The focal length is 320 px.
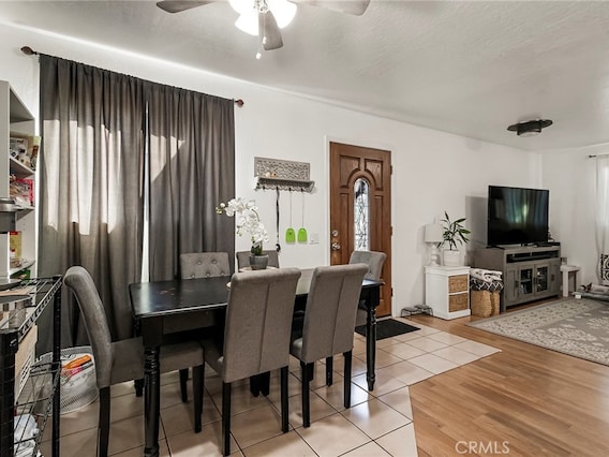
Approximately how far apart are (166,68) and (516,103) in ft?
12.4

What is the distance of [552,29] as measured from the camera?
2.24 metres

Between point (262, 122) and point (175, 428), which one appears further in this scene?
point (262, 122)

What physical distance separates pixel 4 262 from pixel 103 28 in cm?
171

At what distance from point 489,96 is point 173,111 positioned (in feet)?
10.7

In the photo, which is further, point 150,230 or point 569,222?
point 569,222

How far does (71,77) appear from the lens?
246cm

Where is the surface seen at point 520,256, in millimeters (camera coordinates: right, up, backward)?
(3422, -450, -5027)

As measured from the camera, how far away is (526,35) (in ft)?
7.61

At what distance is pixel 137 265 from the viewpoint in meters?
2.68

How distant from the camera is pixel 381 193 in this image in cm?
423

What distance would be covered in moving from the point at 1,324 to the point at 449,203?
16.8ft

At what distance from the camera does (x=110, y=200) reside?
8.48 feet

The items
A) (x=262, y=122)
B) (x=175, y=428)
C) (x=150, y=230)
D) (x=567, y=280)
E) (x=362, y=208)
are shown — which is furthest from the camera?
(x=567, y=280)

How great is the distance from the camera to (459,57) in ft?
8.69

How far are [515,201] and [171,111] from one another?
512cm

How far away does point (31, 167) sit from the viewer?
221 centimetres

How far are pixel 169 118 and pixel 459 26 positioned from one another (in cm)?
237

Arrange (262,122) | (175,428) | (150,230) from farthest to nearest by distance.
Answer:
1. (262,122)
2. (150,230)
3. (175,428)

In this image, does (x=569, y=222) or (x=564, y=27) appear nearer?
(x=564, y=27)

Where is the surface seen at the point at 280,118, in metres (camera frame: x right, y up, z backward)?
(-0.26, 1.18, -3.47)

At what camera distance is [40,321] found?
7.65ft

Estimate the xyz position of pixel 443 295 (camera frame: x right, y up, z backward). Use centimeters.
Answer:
(187, -90, -429)
